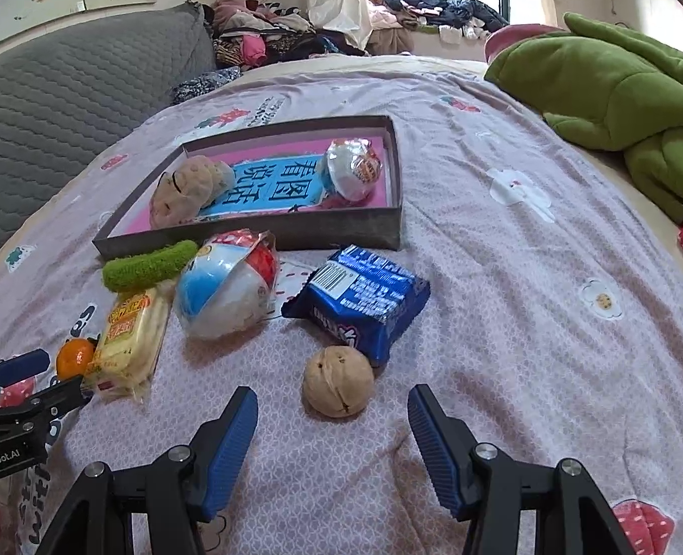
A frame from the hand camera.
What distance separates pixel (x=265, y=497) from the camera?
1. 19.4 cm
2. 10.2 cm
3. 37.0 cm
2. 10.2 cm
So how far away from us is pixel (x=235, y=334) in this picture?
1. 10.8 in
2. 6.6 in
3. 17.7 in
2. 6.6 in
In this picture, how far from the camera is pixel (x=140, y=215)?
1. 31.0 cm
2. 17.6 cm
1. 31.0 cm
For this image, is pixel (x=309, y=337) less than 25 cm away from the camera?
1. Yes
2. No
1. Yes
